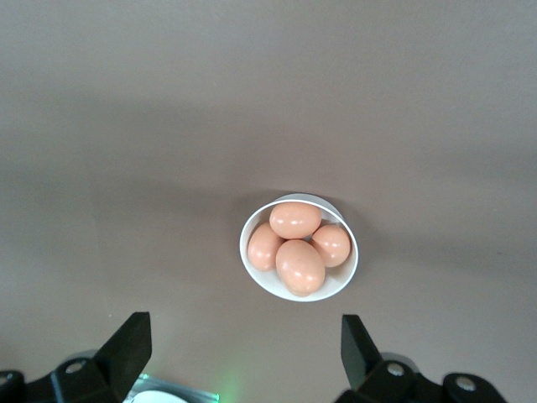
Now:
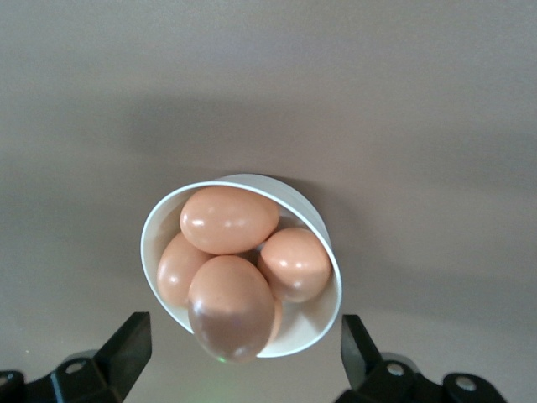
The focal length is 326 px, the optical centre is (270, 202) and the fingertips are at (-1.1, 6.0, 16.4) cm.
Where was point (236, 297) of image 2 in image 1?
[305, 260]
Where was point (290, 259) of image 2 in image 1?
[330, 241]
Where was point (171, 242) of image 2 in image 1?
[254, 233]
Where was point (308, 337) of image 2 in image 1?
[335, 288]
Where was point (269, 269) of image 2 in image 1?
[318, 247]
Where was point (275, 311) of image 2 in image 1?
[323, 270]
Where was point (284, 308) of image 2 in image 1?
[324, 270]
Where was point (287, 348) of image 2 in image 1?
[322, 295]
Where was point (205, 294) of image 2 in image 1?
[288, 259]
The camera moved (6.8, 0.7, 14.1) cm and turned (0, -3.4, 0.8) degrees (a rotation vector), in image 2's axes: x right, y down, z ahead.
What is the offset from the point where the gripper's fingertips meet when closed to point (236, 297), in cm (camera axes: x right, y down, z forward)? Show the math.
Same point in image 1: (305, 260)
Lens distortion: small
Without the rotation = (305, 260) rotated by (0, 3.4, -0.8) degrees = (326, 260)
Shift in x = 326 - 236 = 90 px
Pixels from centre = 326 - 270 = 56 px
Depth = (focal length * move right - pixels from centre * move ahead) / shift = (326 * 6.8 - 56 * 14.1) / 90 = (2216.8 - 789.6) / 90 = 1427.2 / 90 = 15.9 cm
Right of the camera = (x - centre x) * depth / focal length = (236 - 270) * 15.9 / 326 = -1.7 cm
Down from the camera = (y - centre y) * depth / focal length = (297 - 202) * 15.9 / 326 = 4.6 cm
From the fingertips = (right, down, depth) - fingertips = (-1.7, 4.6, 15.9) - (-1.1, 6.0, 16.4) = (-0.6, -1.4, -0.5) cm
Between the fingers? maybe
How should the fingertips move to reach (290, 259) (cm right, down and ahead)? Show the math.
Same point in image 1: (330, 241)
Lens distortion: small
Without the rotation = (330, 241) rotated by (0, 3.4, -0.8) degrees = (351, 241)
Shift in x = 351 - 290 = 61 px
Pixels from centre = 351 - 270 = 81 px
Depth = (focal length * move right - pixels from centre * move ahead) / shift = (326 * 6.8 - 81 * 14.1) / 61 = (2216.8 - 1142.1) / 61 = 1074.7 / 61 = 17.6 cm
Right of the camera = (x - centre x) * depth / focal length = (290 - 270) * 17.6 / 326 = 1.1 cm
Down from the camera = (y - centre y) * depth / focal length = (259 - 202) * 17.6 / 326 = 3.1 cm
From the fingertips = (right, down, depth) - fingertips = (1.1, 3.1, 17.6) - (-1.1, 6.0, 16.4) = (2.2, -2.9, 1.2) cm
Between the fingers? no
